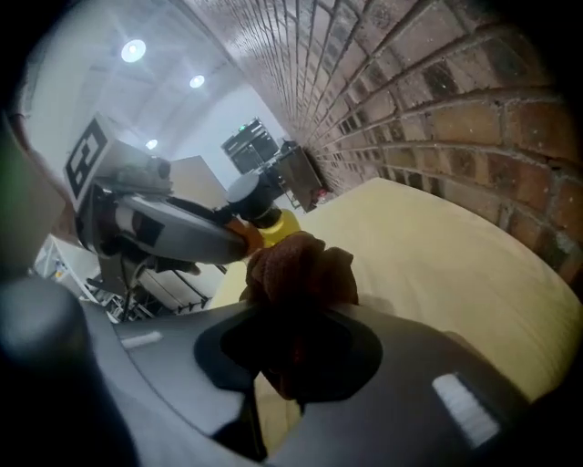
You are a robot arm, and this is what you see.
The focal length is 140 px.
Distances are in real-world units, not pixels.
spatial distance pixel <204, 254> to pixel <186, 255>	1.3 centimeters
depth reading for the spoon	not visible
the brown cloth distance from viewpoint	9.4 centimeters
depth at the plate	not in this picture
